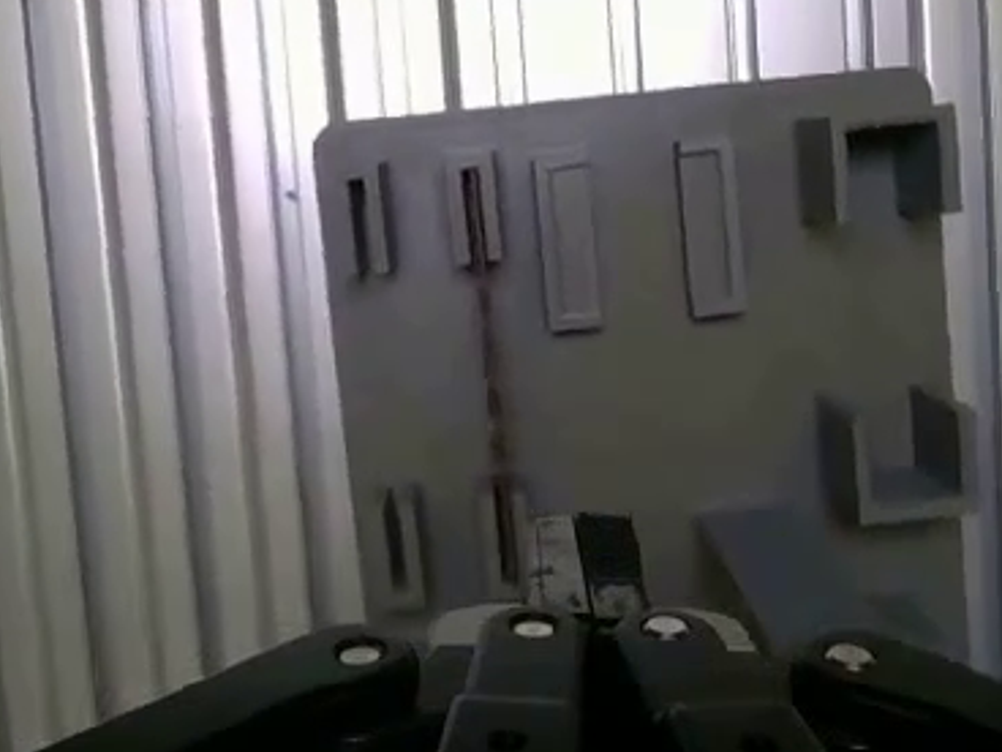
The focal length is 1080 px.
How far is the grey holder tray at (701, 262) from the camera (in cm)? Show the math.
Actual span ≈ 20.3 cm
Opposite edges: (344, 394), (947, 359)
Apparent span = √((947 - 344)² + (394 - 359)²) = 604 px
Depth = focal length × actual span / apparent span = 1080 × 20.3 / 604 = 36.3 cm
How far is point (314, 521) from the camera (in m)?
0.37
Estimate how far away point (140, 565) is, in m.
0.37
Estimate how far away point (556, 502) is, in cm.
36.3
